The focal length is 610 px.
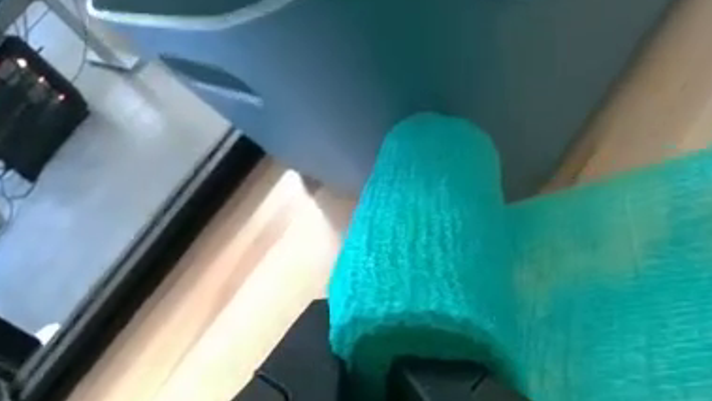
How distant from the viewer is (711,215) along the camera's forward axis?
180 millimetres

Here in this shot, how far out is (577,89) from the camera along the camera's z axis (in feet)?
0.68

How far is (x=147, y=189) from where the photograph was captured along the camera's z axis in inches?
88.36

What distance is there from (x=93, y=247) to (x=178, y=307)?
2126mm

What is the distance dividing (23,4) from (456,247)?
3.50m

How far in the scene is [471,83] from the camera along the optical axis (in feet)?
0.57

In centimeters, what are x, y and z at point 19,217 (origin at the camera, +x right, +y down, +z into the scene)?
(-159.4, 7.9, 272.9)

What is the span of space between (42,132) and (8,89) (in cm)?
25.0

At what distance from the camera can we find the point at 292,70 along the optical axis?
0.17 metres

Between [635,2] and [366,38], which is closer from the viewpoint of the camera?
[366,38]

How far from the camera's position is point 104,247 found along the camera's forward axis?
2154mm

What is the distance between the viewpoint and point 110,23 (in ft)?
0.70

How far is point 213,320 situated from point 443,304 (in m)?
0.20

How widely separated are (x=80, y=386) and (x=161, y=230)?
0.09m

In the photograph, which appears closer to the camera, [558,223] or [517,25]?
[517,25]

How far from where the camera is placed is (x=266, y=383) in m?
0.07

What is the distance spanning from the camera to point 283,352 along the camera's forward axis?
0.262 ft

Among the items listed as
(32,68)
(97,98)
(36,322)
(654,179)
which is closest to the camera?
(654,179)

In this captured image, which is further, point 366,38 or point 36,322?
point 36,322

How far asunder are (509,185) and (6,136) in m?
3.07

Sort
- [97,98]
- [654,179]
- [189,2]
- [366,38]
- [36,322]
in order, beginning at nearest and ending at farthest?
[366,38] < [654,179] < [189,2] < [36,322] < [97,98]

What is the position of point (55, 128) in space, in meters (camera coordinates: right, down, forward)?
(-1.492, -0.356, 2.894)

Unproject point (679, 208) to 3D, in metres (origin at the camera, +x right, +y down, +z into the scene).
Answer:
(0.092, 0.002, 0.187)
